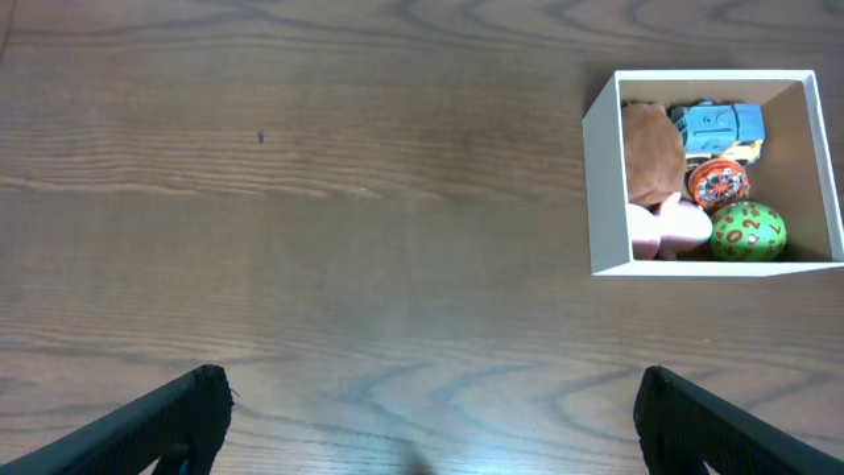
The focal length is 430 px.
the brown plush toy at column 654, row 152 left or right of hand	right
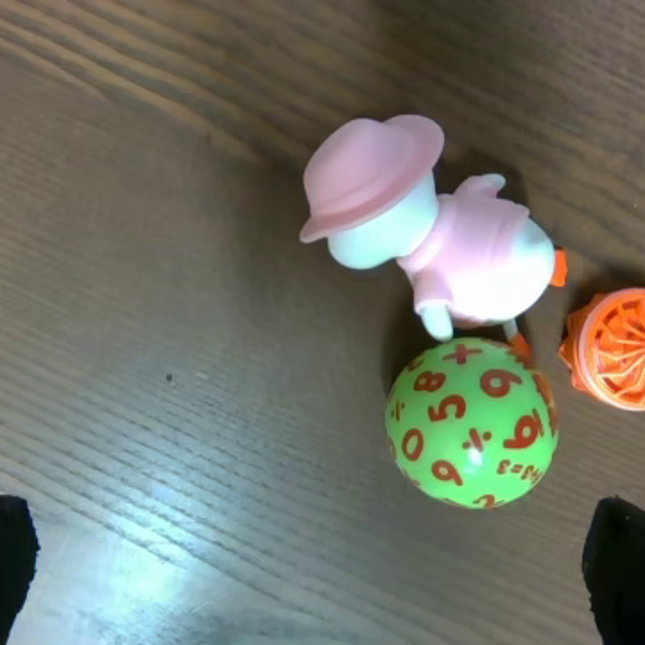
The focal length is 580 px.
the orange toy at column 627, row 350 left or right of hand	right
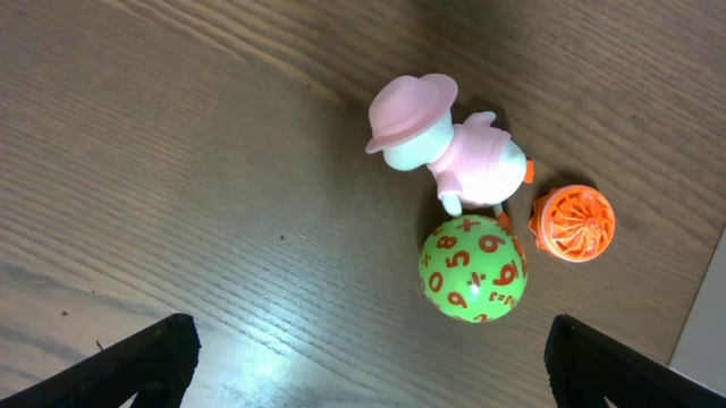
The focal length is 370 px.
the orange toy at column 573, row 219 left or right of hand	right
